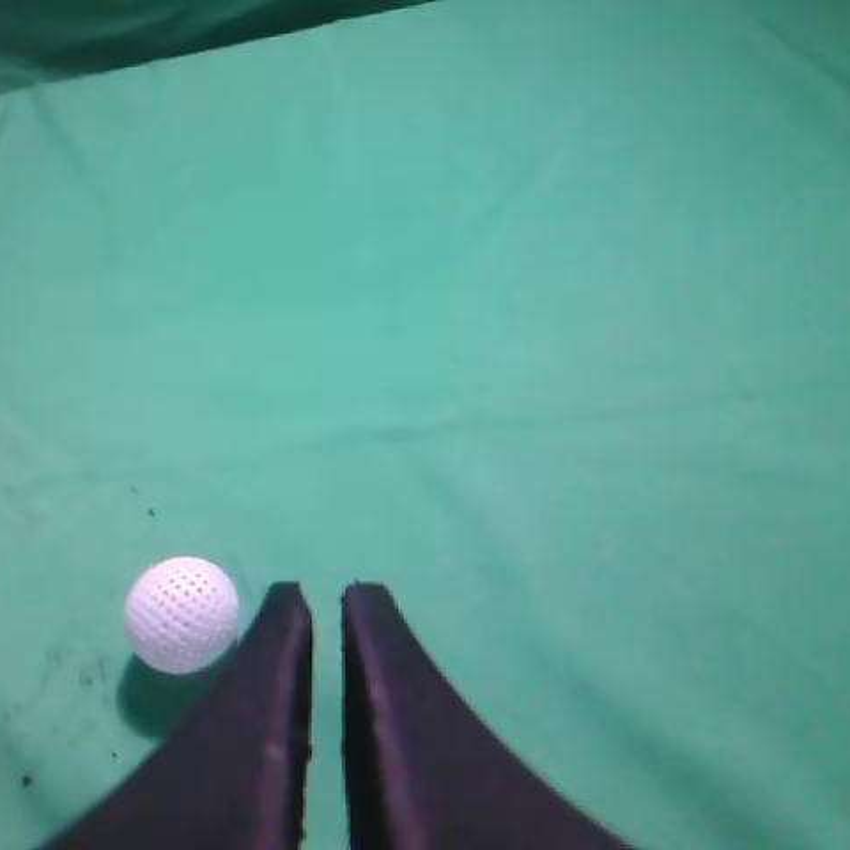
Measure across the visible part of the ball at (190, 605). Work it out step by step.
True span ≈ 3.9 cm
Edges: (139, 656), (223, 573)
Span in pixels = √((223 − 139)² + (656 − 573)²) = 118 px
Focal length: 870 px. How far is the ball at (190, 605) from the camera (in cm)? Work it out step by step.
Depth = focal length × true span ÷ span in pixels = 870 × 3.9 ÷ 118 = 28.8 cm
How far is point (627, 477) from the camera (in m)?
0.328
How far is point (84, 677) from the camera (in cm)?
32.0
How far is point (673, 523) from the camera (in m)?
0.313
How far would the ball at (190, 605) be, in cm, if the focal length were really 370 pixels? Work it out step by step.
Depth = focal length × true span ÷ span in pixels = 370 × 3.9 ÷ 118 = 12.2 cm
